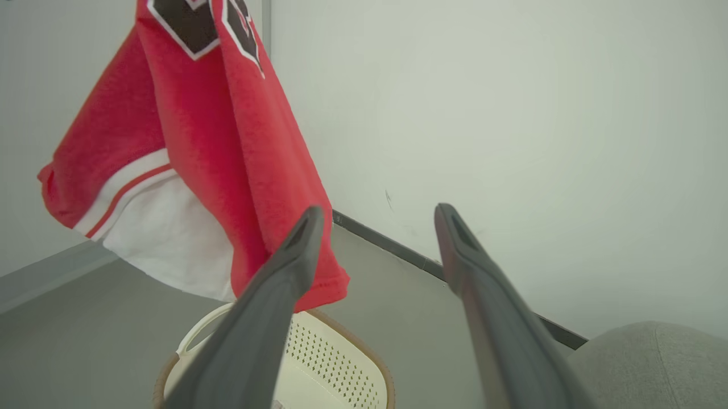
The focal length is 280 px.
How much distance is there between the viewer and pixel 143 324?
63.1 cm

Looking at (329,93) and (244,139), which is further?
(329,93)

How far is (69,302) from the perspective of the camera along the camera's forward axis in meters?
0.643

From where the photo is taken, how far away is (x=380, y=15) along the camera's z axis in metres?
0.663

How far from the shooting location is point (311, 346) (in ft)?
1.793

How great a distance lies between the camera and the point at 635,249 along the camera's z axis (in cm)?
56.4

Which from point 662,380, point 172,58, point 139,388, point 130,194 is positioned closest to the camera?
point 172,58

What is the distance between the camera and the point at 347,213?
0.975 meters

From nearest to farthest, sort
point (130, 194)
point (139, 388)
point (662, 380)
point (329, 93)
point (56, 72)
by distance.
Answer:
1. point (130, 194)
2. point (662, 380)
3. point (56, 72)
4. point (139, 388)
5. point (329, 93)

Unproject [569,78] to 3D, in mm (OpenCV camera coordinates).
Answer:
(386, -278, 517)

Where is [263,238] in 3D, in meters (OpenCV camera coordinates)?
(-0.059, 0.008, 0.165)

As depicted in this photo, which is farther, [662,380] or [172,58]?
[662,380]

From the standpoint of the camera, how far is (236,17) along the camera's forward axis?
0.473 feet

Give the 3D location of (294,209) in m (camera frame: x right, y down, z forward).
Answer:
(-0.040, -0.009, 0.163)

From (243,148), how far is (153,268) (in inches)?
5.18

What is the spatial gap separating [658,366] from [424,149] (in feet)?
1.930

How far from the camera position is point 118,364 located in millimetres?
555

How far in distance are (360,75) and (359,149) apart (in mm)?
198

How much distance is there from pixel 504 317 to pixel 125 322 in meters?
0.834

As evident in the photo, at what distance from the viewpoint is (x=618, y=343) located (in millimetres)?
415

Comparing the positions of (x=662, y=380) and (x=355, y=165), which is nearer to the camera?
(x=662, y=380)

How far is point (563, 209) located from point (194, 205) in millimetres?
694

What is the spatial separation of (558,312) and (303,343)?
0.636m
